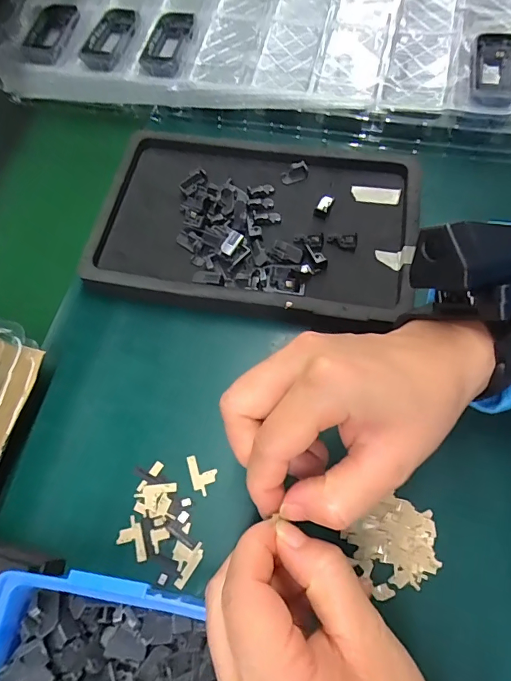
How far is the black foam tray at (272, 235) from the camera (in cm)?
34.2
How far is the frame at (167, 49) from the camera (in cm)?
39.3
